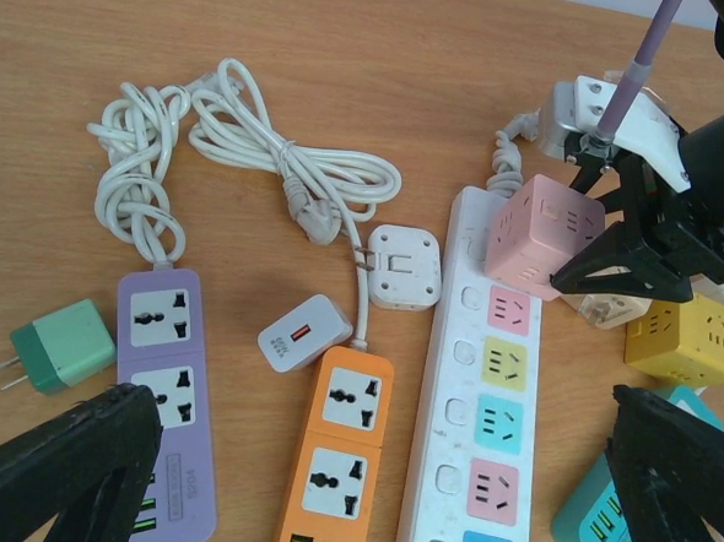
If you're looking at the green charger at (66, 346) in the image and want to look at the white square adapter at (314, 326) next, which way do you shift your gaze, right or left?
right
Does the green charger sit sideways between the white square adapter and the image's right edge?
no
